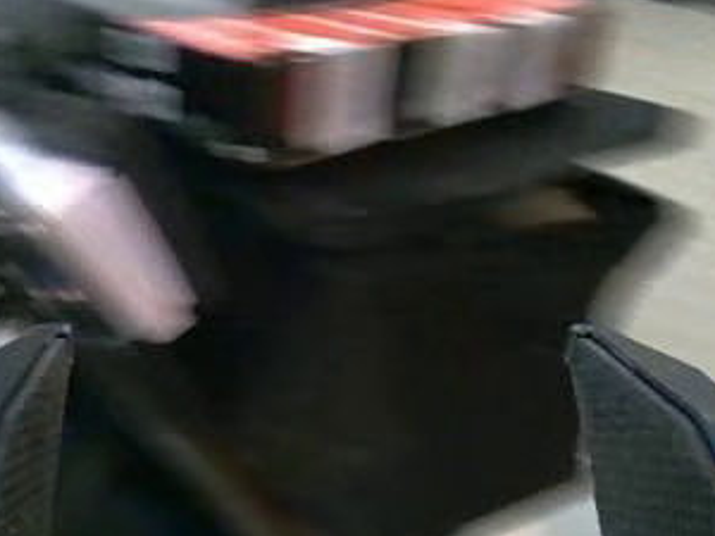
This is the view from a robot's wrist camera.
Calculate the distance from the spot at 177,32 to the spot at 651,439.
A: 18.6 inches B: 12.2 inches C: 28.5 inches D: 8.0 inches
A
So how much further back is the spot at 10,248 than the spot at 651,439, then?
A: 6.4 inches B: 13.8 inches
B
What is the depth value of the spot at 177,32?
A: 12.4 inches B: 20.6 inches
B
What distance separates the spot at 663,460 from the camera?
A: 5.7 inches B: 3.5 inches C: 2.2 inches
B
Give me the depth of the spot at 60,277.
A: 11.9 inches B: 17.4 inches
B
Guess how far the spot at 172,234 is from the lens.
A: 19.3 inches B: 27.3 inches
A
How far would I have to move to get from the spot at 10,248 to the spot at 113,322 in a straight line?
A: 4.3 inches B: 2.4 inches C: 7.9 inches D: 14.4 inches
B
